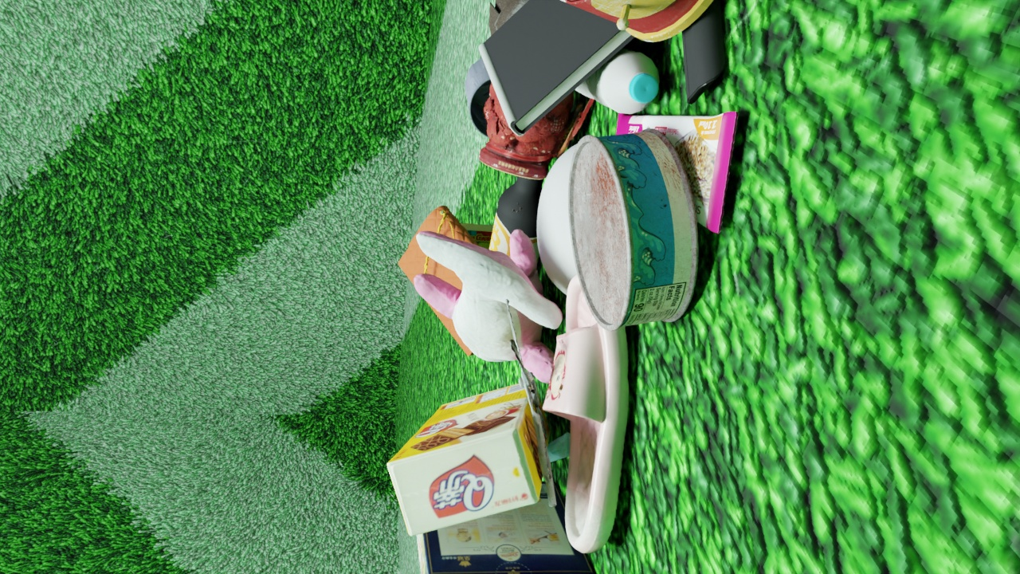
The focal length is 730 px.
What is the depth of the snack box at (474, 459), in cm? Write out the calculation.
Edges: (389, 475), (537, 436)
Actual span ≈ 14.0 cm
Span in the image = √((537 - 389)² + (475 - 436)²) = 153 px
Depth = focal length · actual span / span in the image = 730 · 14.0 / 153 = 66.8 cm
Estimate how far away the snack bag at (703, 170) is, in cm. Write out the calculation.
Edges: (715, 115), (715, 233)
Actual span ≈ 8.2 cm
Span in the image = 233 - 115 = 118 px
Depth = focal length · actual span / span in the image = 730 · 8.2 / 118 = 50.7 cm
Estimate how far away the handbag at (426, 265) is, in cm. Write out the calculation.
Edges: (400, 258), (472, 353)
Actual span ≈ 15.7 cm
Span in the image = √((472 - 400)² + (353 - 258)²) = 119 px
Depth = focal length · actual span / span in the image = 730 · 15.7 / 119 = 96.3 cm
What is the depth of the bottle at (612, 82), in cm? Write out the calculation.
Edges: (597, 102), (652, 60)
Actual span ≈ 5.3 cm
Span in the image = √((652 - 597)² + (102 - 60)²) = 69 px
Depth = focal length · actual span / span in the image = 730 · 5.3 / 69 = 56.1 cm
